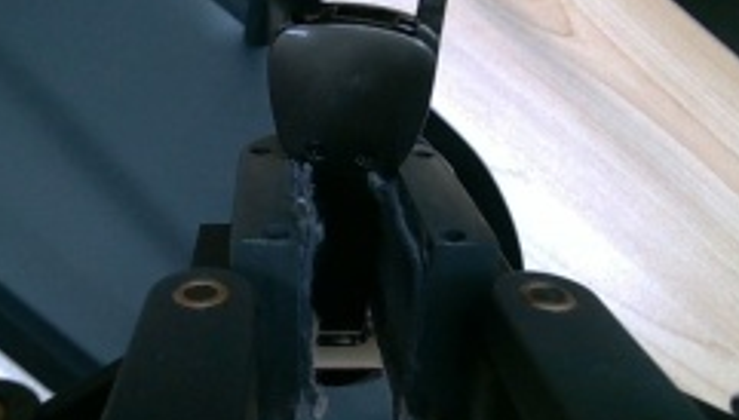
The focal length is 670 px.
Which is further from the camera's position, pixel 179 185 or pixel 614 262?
pixel 614 262

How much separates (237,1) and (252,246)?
0.194 m

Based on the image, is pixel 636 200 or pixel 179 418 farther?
pixel 636 200

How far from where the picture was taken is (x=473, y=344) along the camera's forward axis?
0.082 metres

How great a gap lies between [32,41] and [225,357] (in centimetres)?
21.7

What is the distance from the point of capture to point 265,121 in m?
0.252

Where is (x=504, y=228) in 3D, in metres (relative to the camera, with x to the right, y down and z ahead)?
(0.047, 0.006, 0.247)

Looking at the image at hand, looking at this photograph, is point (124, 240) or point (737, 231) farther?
point (737, 231)

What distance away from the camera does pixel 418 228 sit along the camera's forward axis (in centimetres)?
8.5

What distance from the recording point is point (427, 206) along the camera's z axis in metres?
0.087

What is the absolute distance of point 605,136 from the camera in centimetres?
28.8

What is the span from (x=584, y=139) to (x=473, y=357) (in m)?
0.222

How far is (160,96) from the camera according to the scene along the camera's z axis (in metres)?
0.243

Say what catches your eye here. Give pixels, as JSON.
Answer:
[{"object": "dark metal carabiner clip", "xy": [360, 32]}]

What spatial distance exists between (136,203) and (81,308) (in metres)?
0.043

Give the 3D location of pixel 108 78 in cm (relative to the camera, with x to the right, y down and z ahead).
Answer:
(-9.8, -4.9, 23.8)

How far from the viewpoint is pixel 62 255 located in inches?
9.20

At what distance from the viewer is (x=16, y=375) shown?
22.9cm
